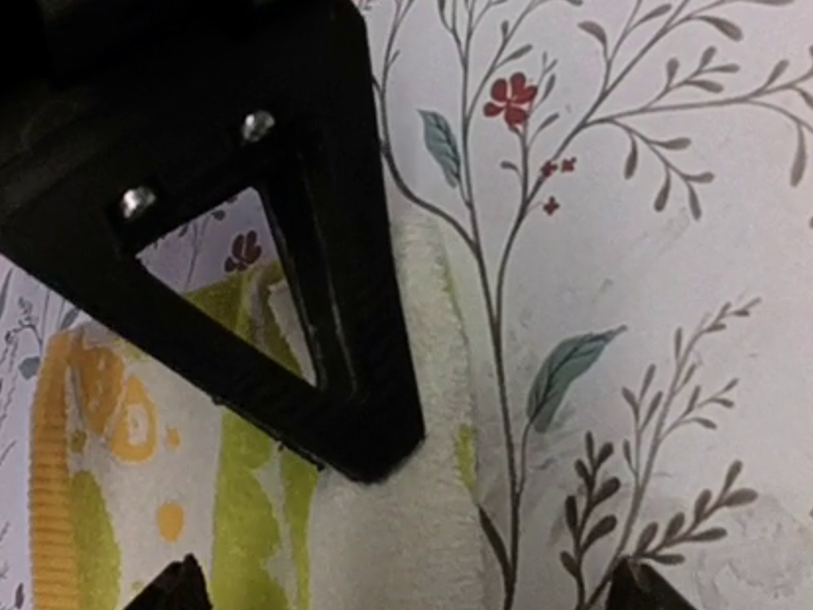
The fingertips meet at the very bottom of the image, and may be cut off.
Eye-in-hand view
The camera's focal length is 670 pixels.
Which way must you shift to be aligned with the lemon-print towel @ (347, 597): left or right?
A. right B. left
B.
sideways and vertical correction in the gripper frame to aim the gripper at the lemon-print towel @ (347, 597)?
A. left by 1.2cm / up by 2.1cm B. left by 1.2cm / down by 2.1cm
B.
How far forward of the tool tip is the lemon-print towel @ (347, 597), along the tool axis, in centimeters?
1.5cm.
